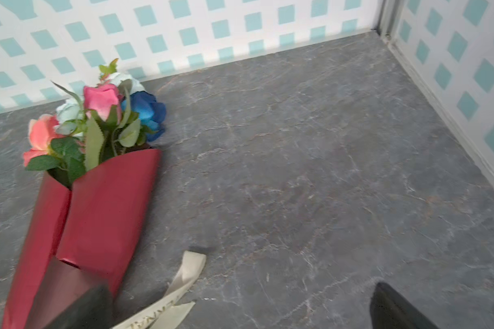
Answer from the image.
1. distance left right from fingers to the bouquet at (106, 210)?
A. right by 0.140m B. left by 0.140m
B
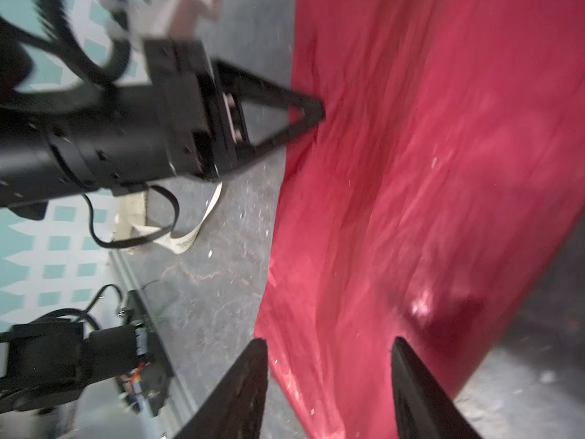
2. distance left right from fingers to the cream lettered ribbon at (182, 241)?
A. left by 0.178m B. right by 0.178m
A
